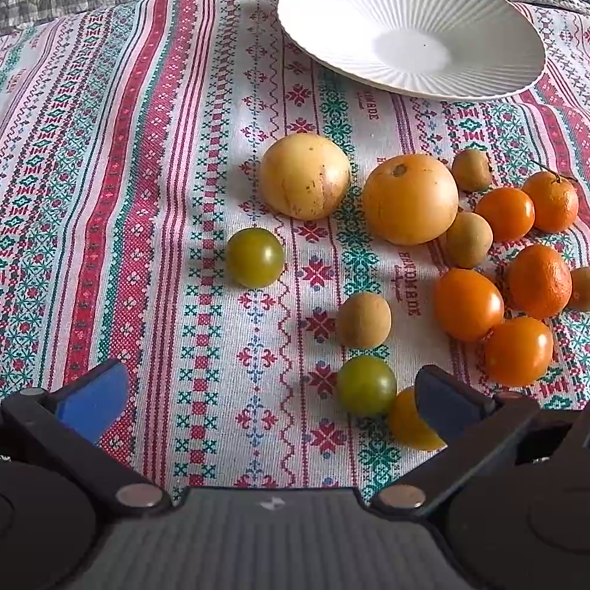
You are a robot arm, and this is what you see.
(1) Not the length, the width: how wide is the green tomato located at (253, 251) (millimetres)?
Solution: Approximately 28 millimetres.
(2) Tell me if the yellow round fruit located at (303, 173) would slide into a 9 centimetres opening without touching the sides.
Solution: Yes.
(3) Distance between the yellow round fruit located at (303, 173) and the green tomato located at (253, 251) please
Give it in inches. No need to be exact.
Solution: Approximately 2 inches.
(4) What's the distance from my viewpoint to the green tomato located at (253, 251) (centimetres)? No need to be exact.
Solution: Approximately 21 centimetres.
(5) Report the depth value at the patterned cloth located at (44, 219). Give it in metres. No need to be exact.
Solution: Approximately 0.26 metres.
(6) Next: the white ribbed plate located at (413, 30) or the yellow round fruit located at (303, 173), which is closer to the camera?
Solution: The yellow round fruit.
